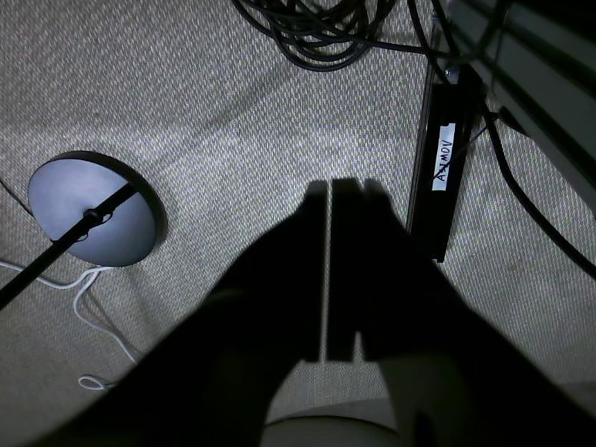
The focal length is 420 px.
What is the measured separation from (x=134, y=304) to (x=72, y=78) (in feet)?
2.270

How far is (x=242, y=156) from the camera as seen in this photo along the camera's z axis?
3.344ft

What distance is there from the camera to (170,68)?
0.928 metres

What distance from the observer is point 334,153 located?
38.69 inches

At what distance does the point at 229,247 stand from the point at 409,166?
537 millimetres

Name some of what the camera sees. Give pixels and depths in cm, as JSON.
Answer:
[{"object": "labelled black bar", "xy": [441, 175], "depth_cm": 87.9}]

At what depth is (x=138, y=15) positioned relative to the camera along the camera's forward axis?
87.8 centimetres

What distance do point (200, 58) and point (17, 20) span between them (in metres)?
0.372

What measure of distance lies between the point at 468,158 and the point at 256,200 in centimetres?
52.4

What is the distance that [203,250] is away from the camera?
3.965 ft

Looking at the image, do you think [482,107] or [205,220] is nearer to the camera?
[482,107]

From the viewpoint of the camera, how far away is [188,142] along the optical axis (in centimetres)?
102.3

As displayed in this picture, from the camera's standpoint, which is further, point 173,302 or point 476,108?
point 173,302

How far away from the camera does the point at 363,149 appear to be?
96.7 centimetres

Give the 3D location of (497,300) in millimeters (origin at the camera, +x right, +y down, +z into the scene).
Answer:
(528, 205, 1049)

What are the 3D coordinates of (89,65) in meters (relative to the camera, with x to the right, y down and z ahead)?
(-0.438, -0.336, 0.950)

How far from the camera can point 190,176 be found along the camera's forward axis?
3.530 ft
